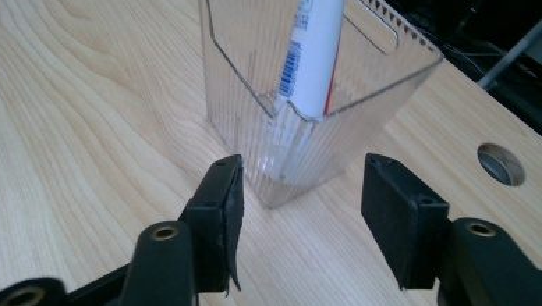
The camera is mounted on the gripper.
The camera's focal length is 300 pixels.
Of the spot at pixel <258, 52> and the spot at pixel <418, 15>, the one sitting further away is the spot at pixel <418, 15>.
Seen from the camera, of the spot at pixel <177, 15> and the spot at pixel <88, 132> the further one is the spot at pixel <177, 15>.
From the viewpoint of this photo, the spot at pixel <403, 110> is 30.0 centimeters away.
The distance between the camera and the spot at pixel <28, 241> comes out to 17.7 centimeters.
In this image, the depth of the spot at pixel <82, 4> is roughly 29.6 centimeters.
